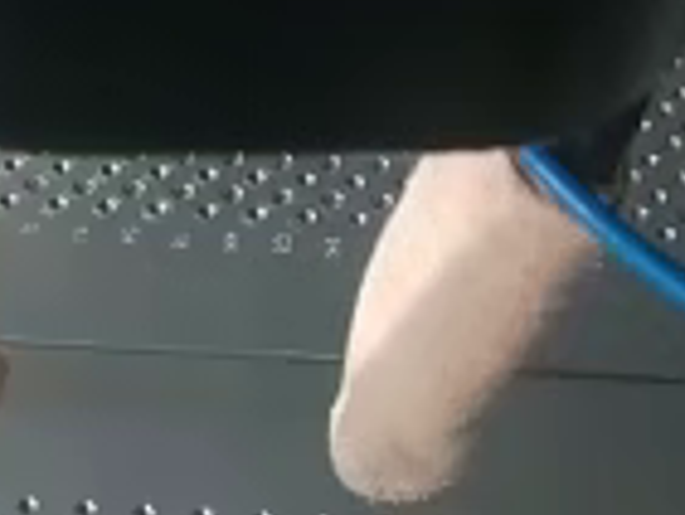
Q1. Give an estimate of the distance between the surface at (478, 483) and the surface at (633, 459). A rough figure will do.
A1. 6 centimetres.

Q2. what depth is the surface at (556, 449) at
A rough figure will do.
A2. 55 centimetres.

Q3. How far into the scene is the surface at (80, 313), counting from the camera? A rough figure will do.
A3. 56 centimetres.

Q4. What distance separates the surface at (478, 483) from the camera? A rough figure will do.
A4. 53 centimetres.

